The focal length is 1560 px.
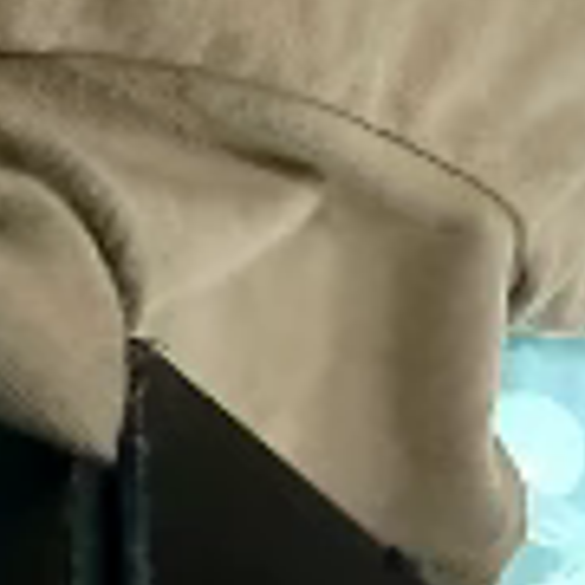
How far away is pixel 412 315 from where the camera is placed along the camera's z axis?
266 mm

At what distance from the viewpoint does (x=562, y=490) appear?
0.395m

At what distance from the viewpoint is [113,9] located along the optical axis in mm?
175

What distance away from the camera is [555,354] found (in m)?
0.351

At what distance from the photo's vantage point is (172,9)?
0.182 m

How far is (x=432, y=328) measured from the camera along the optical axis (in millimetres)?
269

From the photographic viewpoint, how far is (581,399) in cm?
37.5

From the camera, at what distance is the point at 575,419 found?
378 millimetres
